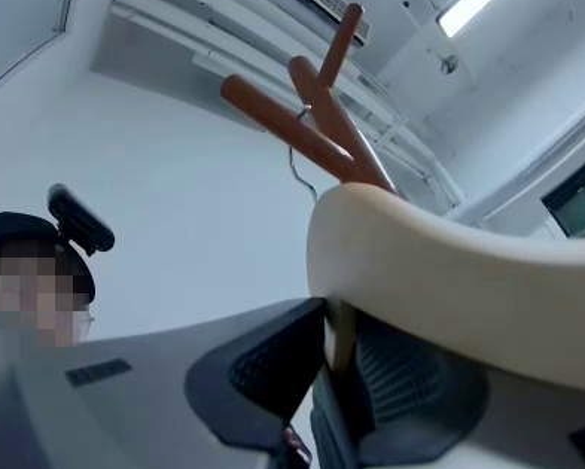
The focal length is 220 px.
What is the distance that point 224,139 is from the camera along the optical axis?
108.6 centimetres

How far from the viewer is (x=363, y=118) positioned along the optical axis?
55.20 inches

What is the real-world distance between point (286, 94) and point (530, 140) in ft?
6.902

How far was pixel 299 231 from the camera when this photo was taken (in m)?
1.118

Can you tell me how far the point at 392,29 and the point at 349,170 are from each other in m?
1.924

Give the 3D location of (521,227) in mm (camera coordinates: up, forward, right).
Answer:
(-41, 1350, 1958)

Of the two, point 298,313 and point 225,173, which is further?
point 225,173

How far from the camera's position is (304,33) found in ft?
2.901

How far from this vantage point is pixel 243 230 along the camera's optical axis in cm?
94.3

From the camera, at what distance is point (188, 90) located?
1067mm

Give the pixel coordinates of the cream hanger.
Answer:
[533,304]

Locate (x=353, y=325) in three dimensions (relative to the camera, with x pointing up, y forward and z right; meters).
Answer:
(-0.044, 0.104, 0.027)

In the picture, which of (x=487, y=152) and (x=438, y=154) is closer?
(x=487, y=152)

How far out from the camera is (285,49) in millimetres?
911

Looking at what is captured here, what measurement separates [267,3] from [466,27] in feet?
5.625

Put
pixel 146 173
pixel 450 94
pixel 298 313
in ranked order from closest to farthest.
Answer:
1. pixel 298 313
2. pixel 146 173
3. pixel 450 94

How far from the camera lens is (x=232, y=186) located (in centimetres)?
100.3

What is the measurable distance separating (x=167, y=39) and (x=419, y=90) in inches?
83.73
